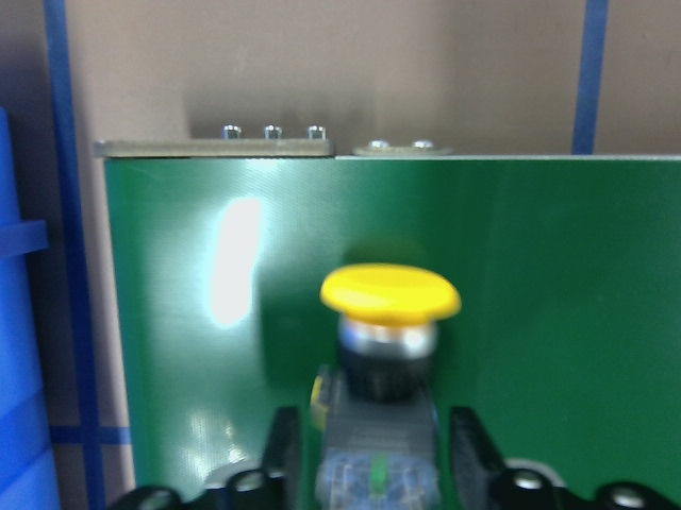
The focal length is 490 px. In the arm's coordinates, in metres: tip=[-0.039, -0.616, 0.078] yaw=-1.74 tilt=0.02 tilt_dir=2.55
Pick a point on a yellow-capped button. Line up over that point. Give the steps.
Yellow-capped button: at (384, 294)
Spot straight below the gripper: (381, 433)
Error right in the picture ≈ 0.002 m
Error up in the picture ≈ 0.045 m
Picture right, in the arm's axes = (cos(yaw), sin(yaw)) = (cos(-1.74), sin(-1.74)) = (-0.168, -0.986)
Picture up, in the arm's axes = (-sin(yaw), cos(yaw)) = (0.986, -0.168)
Move = error right × picture right + error up × picture up = 0.002 × (-0.168, -0.986) + 0.045 × (0.986, -0.168) = (0.044, -0.010) m
Target = tip + move = (-0.039, -0.616) + (0.044, -0.010) = (0.005, -0.626) m
Distance to move = √(0.044² + (-0.010)²) = 0.045 m
Lined up before moving (within 0.02 m)? 0.045 ≥ 0.02, so no
